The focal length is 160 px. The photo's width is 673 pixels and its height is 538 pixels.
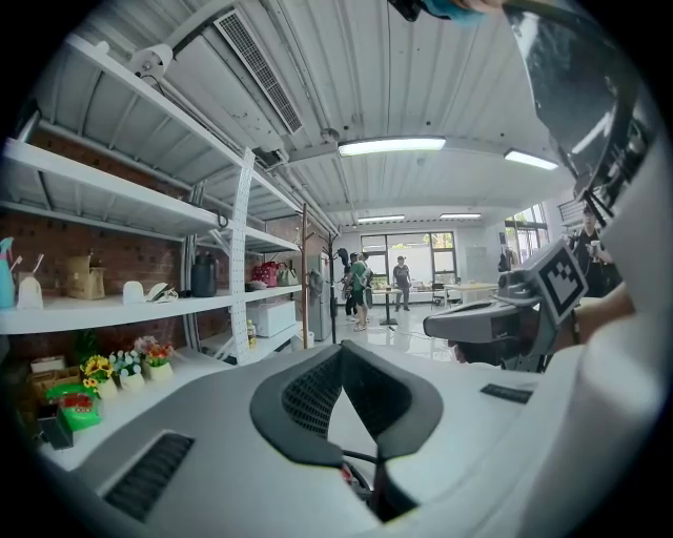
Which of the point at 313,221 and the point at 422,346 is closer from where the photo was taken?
the point at 422,346

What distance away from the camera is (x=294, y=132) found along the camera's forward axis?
1.281 m

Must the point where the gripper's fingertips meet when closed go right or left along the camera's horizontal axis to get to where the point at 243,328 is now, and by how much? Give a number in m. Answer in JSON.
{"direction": "left", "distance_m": 0.571}

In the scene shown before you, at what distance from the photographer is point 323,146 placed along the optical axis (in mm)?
1782

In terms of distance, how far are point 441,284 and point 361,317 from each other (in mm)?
2501

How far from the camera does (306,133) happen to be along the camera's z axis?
5.242 ft

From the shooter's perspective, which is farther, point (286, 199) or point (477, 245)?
point (477, 245)

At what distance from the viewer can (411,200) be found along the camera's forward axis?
3378mm

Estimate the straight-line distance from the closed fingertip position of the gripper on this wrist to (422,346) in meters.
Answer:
2.579

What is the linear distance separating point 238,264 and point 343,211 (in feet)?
10.844

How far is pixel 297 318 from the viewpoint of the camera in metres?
2.548

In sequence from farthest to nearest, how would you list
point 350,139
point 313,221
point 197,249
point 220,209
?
point 313,221 → point 350,139 → point 220,209 → point 197,249

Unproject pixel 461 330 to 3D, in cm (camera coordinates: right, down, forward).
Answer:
(12.8, 6.5, 13.7)

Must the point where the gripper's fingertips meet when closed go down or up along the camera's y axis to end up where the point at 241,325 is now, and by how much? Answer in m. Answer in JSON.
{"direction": "down", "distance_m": 0.274}

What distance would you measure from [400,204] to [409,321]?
2724 millimetres

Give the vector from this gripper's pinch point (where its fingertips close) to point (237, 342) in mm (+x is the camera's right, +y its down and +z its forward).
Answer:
(-580, 359, 646)

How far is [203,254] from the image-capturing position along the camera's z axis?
657mm

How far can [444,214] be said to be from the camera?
3518mm

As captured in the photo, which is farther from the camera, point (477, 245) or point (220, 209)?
point (477, 245)

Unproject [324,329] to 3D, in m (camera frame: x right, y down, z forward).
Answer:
(-0.246, 1.028, 2.579)

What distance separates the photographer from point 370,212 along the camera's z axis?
4.363 meters

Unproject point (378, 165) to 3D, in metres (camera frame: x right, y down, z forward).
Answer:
(0.638, -1.696, 2.290)

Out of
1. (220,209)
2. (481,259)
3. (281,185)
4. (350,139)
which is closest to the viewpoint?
(220,209)

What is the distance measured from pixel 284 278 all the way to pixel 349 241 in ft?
13.914

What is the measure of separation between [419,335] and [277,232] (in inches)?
115.23

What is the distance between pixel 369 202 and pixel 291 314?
10.178 ft

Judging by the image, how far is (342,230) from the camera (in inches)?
218.25
